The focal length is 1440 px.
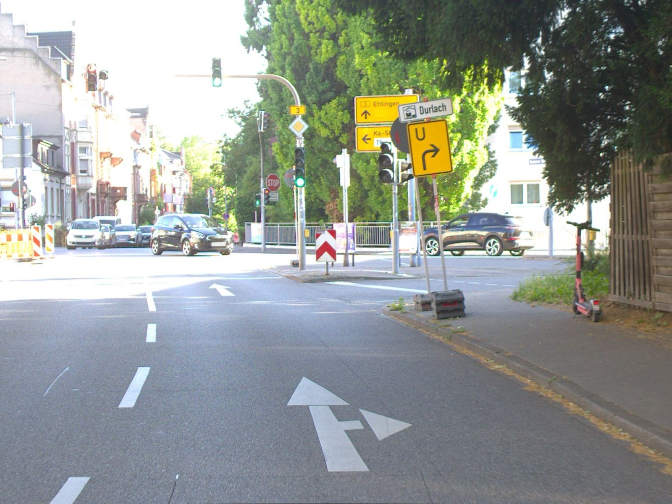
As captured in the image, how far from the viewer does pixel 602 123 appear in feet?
64.9

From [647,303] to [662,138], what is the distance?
260cm

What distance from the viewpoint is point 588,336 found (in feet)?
48.2

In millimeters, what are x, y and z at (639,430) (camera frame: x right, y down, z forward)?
(2023, 1181, 9653)

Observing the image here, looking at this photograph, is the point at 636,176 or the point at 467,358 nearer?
the point at 467,358

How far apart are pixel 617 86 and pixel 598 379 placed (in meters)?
10.4

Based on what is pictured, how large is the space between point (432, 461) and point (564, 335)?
22.4 ft

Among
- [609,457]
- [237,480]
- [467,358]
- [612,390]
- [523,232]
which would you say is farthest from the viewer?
[523,232]

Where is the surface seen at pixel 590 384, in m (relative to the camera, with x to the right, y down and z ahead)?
(1.99, 1.04, 11.33)

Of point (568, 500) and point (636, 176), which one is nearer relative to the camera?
point (568, 500)

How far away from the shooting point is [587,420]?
999 cm

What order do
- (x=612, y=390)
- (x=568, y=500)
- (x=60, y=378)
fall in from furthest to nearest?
1. (x=60, y=378)
2. (x=612, y=390)
3. (x=568, y=500)

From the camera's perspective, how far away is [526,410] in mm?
10546

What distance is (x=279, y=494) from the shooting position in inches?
293

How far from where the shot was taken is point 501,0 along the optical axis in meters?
15.1

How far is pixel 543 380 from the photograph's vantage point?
1224 cm

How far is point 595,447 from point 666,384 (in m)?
2.37

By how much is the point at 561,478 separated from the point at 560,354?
217 inches

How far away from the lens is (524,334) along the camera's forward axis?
1526cm

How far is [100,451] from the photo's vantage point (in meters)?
8.71

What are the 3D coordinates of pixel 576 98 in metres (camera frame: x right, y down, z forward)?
(3.11, -1.97, 18.67)

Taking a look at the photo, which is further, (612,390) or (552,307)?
(552,307)

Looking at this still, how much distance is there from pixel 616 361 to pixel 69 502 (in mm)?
6504
